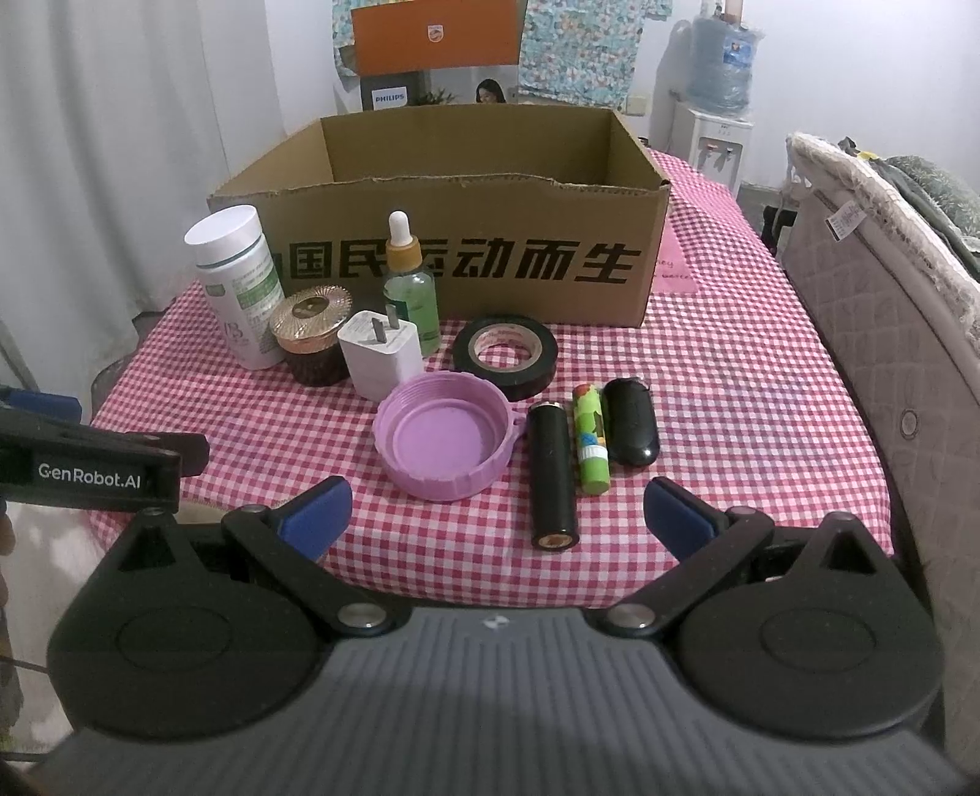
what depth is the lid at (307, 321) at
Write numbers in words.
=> Twenty-seven centimetres.
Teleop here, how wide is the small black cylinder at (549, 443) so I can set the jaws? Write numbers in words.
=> Two centimetres.
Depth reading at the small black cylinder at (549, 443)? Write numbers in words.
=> Twenty-three centimetres.
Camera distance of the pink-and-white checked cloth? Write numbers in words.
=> Twenty-six centimetres.
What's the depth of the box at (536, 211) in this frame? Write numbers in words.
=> Twenty-six centimetres.
